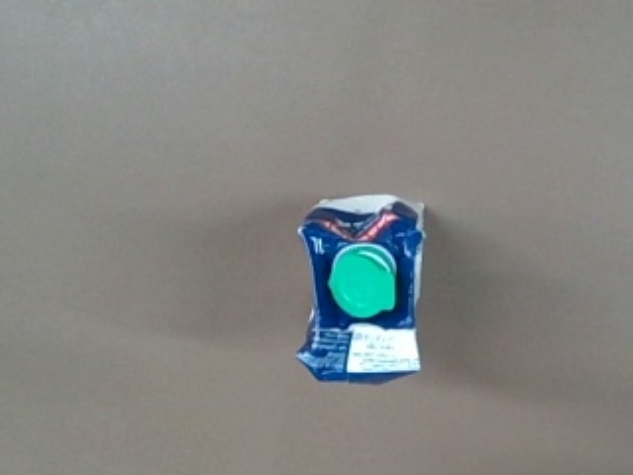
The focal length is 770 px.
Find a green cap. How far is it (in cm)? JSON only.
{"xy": [361, 276], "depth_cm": 35.5}
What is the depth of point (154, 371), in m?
0.573
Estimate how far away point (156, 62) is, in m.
0.532
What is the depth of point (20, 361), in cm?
57.4
